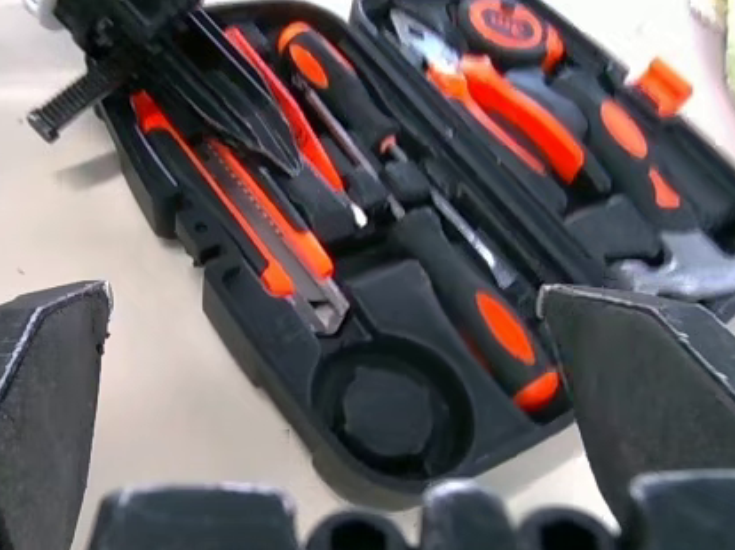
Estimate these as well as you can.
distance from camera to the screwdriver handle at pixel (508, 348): 26.0 centimeters
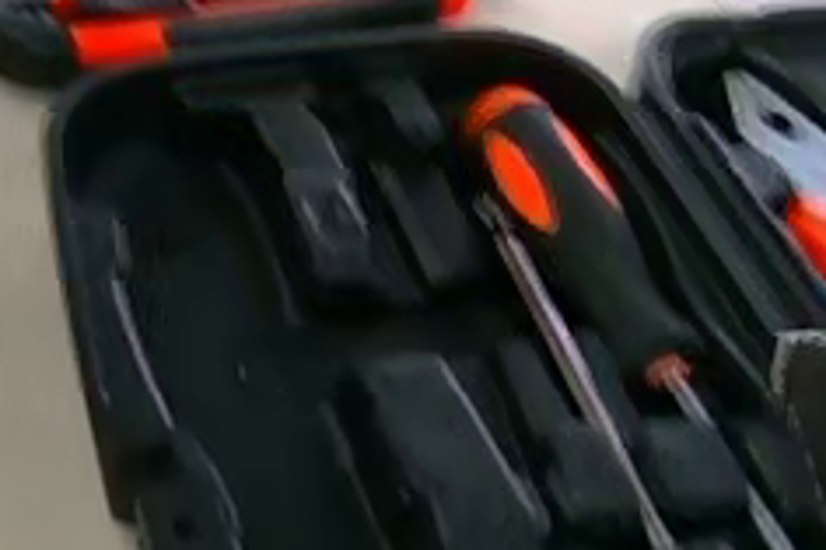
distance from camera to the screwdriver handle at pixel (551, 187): 30.3 centimeters
